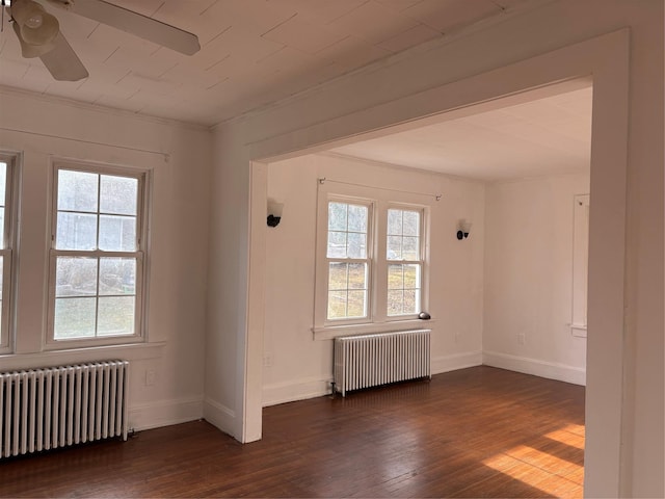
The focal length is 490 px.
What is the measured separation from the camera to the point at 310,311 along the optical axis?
201 inches

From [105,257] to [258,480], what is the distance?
208cm

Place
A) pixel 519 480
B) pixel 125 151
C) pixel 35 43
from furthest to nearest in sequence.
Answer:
pixel 125 151 > pixel 519 480 > pixel 35 43

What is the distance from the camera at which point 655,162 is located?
1.70m

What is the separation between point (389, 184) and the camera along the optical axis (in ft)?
19.0

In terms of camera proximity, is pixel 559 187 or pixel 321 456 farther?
pixel 559 187

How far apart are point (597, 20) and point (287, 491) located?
2.93m

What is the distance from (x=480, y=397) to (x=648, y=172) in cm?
398

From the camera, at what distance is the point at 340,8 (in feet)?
7.22

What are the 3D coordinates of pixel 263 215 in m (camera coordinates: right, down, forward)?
(-0.55, -0.27, 3.94)

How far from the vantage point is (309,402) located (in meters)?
4.92

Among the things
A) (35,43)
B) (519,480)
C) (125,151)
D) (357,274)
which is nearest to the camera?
(35,43)

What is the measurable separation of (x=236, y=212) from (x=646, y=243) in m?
2.99

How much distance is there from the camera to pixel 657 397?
1.69 m

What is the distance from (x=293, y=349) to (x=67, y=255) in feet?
7.39

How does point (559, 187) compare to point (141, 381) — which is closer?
point (141, 381)

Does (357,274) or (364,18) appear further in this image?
(357,274)

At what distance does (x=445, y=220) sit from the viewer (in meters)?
6.45

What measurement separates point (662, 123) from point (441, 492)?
8.02 ft

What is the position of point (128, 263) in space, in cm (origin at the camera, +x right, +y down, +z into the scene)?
(-167, 11, 405)

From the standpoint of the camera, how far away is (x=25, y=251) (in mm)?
3521

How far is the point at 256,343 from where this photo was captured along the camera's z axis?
393 centimetres

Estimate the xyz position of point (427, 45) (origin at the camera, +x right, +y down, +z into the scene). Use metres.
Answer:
(0.48, -1.04, 2.51)
